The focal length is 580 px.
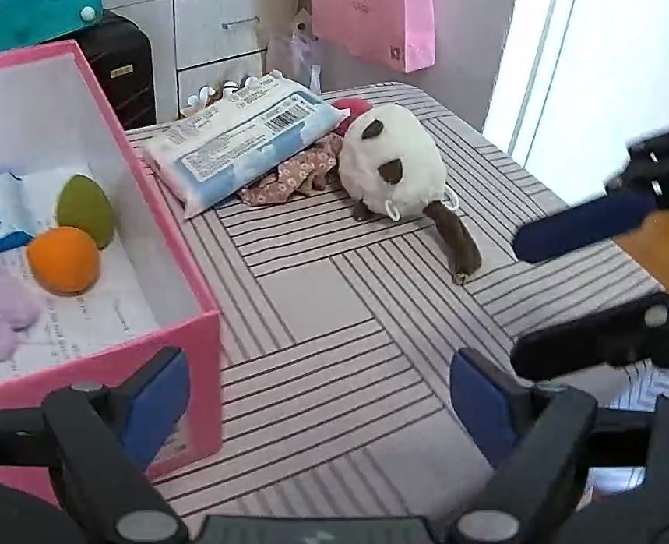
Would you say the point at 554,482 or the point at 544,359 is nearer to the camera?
the point at 554,482

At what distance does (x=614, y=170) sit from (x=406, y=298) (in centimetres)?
121.1

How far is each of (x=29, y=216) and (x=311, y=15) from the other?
97.7 cm

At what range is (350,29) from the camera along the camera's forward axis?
1112 mm

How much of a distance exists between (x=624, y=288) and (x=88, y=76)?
41.7 cm

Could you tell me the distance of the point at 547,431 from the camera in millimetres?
89

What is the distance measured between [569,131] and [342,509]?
1.093 m

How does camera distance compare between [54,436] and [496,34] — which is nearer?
[54,436]

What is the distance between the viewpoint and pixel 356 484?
0.283 meters

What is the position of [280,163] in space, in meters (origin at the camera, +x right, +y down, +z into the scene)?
(-0.040, -0.081, 0.427)

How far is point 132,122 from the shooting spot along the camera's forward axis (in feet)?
3.415

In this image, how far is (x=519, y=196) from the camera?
486 millimetres

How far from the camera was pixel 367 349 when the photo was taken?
349mm

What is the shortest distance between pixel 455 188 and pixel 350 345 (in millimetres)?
199

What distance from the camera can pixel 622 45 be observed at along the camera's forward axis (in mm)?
1047

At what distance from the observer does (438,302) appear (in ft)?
1.258

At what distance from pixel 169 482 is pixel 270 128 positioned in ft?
0.886

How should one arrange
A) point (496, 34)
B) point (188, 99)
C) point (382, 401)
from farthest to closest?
point (188, 99) → point (496, 34) → point (382, 401)

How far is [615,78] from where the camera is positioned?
1.109 meters

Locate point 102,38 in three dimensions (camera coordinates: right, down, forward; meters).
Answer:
(-0.416, -0.413, 0.925)

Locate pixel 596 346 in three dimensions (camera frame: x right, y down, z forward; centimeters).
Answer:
(7.6, 2.3, 15.7)

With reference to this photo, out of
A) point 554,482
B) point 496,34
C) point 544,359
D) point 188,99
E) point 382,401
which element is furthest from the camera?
point 188,99

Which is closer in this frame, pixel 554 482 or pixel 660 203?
pixel 554 482
